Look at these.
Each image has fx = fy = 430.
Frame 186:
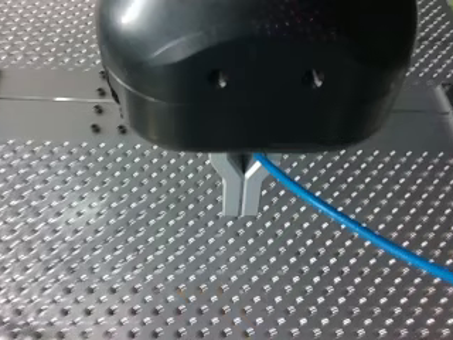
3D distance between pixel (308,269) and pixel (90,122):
11.7 in.
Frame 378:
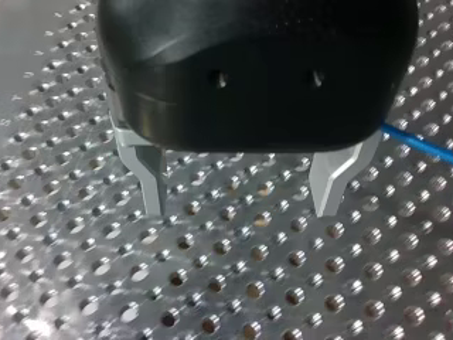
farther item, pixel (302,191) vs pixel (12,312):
Pixel (302,191).
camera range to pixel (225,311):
8.4 in.
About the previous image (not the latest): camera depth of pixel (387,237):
17.7 in.
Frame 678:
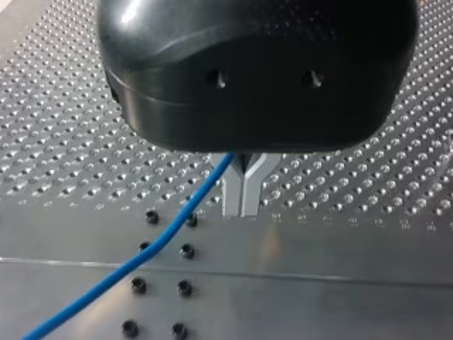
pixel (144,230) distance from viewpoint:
12.6 in.
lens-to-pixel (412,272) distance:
12.1 in.
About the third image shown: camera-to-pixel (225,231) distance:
12.8 in.
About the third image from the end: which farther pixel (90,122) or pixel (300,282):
Pixel (90,122).
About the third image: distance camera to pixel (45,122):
16.1 in.
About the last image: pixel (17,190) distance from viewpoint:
13.5 in.
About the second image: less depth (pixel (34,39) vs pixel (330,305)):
Pixel (330,305).
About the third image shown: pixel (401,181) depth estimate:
14.9 in.
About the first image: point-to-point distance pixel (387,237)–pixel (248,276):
6.0 in.
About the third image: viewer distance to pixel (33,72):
18.7 in.
